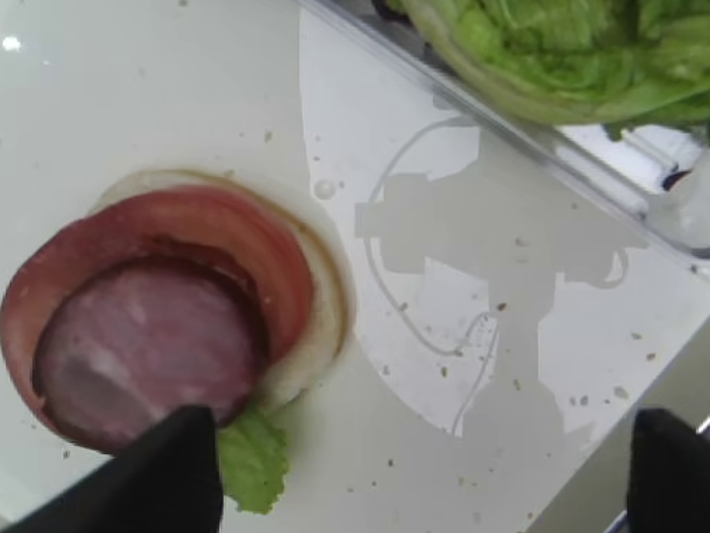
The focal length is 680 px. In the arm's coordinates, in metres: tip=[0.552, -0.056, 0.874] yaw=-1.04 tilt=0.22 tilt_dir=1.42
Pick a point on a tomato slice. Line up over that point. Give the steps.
Tomato slice: pixel (217, 228)
Where the gripper would land: (475, 304)
Gap right in the image: about -0.070 m
Gap up in the image: about 0.026 m
Image right, in the arm's axes = (cos(yaw), sin(yaw)) = (cos(-1.04), sin(-1.04)) = (0.506, -0.862)
Image up, in the arm's axes = (-sin(yaw), cos(yaw)) = (0.862, 0.506)
Move = gap right * image right + gap up * image up = -0.070 * (0.506, -0.862) + 0.026 * (0.862, 0.506) = (-0.013, 0.073) m
Goal = tip + move = (0.552, -0.056) + (-0.013, 0.073) = (0.539, 0.017) m
Length of the move = sqrt((-0.013)^2 + 0.073^2) = 0.074 m
Lined up already (within 0.02 m)? 0.074 >= 0.02, so no
